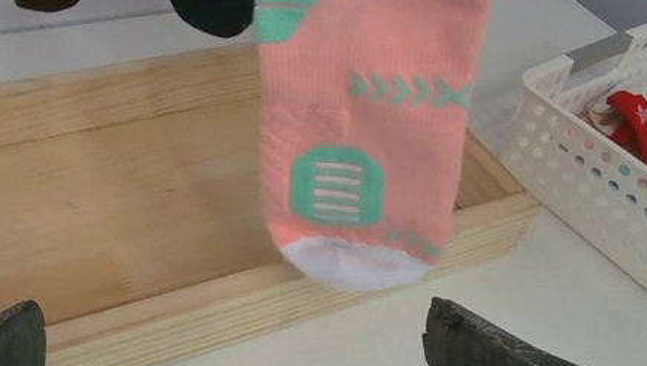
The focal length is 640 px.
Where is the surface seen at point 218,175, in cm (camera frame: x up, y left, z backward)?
(0.5, 8.0, -48.2)

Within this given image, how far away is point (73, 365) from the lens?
325 mm

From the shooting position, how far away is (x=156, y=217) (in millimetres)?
441

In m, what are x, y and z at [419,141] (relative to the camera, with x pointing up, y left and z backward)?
(0.016, -0.038, -0.271)

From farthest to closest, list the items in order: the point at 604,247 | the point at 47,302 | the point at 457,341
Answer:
the point at 604,247, the point at 47,302, the point at 457,341

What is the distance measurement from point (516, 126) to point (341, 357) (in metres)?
0.240

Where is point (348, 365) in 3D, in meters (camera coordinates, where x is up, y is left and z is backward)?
(-0.113, -0.015, -0.395)

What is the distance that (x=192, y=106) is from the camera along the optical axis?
52.5 centimetres

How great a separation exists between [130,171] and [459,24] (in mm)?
299

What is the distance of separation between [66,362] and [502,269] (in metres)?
0.307

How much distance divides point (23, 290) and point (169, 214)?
113mm

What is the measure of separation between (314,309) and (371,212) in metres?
0.132

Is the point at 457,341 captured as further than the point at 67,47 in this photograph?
No

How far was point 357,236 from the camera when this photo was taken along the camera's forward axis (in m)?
0.304

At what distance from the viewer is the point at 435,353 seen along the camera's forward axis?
0.464 feet

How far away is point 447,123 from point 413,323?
20.0cm

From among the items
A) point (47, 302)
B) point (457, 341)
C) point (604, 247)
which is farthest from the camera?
point (604, 247)

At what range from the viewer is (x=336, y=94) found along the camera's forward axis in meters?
0.269

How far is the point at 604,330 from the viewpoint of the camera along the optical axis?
0.452m

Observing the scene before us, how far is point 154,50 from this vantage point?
59.7 cm

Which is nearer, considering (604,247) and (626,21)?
(604,247)

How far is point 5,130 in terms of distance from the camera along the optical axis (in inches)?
17.86
